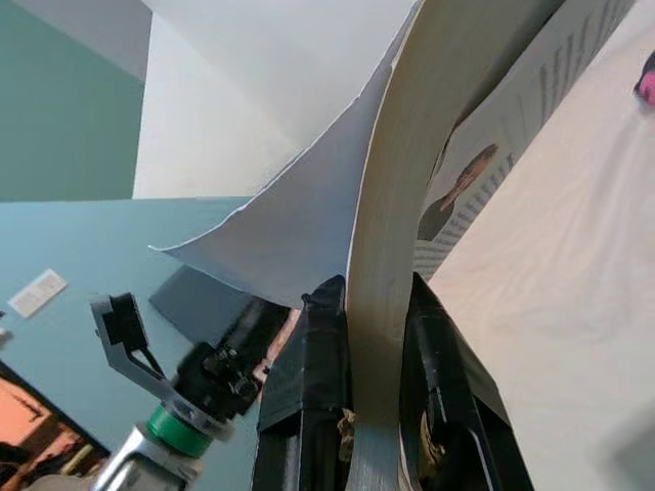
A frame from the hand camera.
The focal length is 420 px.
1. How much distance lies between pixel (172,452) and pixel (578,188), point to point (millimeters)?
540
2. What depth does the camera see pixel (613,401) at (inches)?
10.7
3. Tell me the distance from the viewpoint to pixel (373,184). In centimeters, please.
7.8
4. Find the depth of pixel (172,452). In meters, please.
0.279
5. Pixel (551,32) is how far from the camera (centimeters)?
9.7
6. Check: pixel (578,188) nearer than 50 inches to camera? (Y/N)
Y
